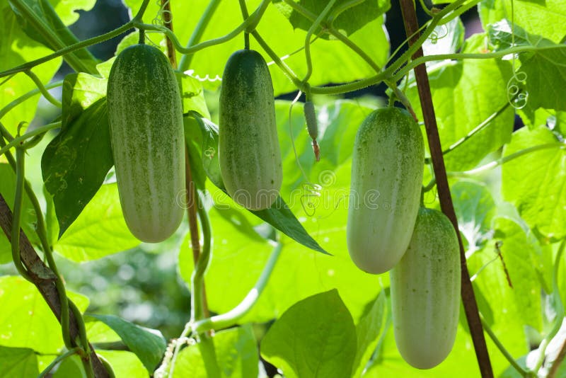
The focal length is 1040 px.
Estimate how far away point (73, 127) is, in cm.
88.0
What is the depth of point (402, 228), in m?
0.84
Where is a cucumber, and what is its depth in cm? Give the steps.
Position in the image: (146, 141)
Edge pixels: (139, 44), (155, 241)
Apparent size = sqrt((155 - 139)**2 + (241 - 44)**2) = 198 px
Actual size ~ 14.8 cm
Depth = focal length * actual size / apparent size = 1040 * 14.8 / 198 = 77.7 cm
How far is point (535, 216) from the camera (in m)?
1.15
